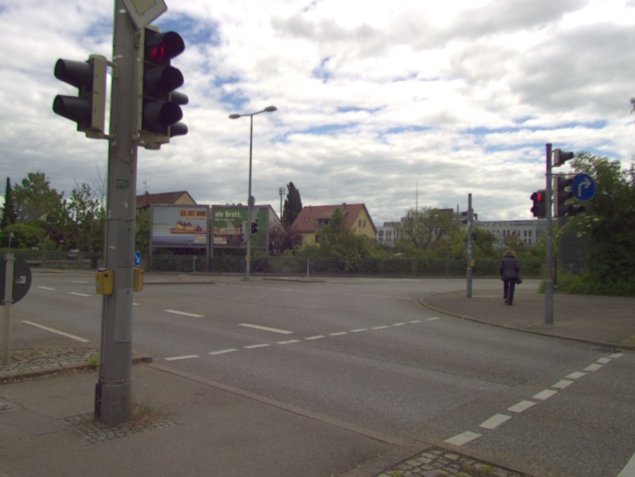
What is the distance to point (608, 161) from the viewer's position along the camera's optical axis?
15.7m

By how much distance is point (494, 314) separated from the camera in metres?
11.7

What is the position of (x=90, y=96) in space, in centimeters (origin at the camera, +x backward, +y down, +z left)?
(-385, -106, 174)

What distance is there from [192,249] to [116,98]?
32991 millimetres

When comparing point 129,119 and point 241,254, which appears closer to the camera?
point 129,119

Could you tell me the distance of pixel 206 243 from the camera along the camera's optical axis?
34283mm

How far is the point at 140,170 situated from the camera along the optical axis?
4.27 metres

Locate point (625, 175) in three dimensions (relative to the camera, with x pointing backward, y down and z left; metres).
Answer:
(-16.59, -1.89, -9.39)

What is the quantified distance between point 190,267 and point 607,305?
84.8 ft

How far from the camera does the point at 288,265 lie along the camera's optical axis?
35.5 meters

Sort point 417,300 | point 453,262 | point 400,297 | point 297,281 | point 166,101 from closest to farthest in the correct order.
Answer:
point 166,101 → point 417,300 → point 400,297 → point 297,281 → point 453,262

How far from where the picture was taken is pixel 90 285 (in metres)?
18.3

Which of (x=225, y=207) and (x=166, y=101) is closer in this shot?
(x=166, y=101)

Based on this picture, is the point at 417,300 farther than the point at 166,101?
Yes

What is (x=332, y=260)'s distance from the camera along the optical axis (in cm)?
3569

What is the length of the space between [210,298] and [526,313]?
8.02 metres

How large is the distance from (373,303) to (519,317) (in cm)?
387

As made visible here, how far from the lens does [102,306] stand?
11479 mm

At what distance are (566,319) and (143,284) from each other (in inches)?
574

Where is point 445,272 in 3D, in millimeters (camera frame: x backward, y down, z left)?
(-37107, 2265, -8906)

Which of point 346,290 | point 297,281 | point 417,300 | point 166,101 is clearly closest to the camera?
point 166,101

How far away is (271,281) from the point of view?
23.1 meters

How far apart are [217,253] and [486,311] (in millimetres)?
24884
